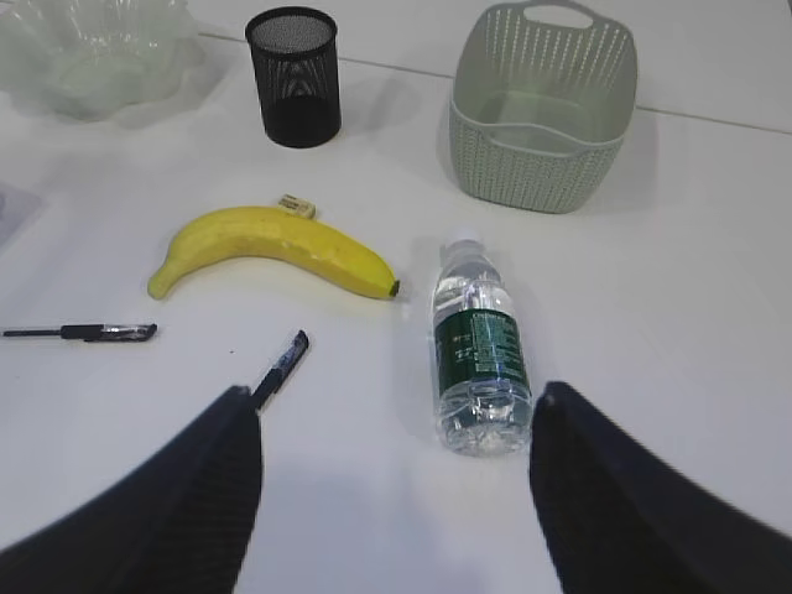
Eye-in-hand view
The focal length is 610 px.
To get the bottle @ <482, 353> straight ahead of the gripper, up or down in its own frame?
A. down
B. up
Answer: A
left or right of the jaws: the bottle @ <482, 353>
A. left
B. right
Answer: B
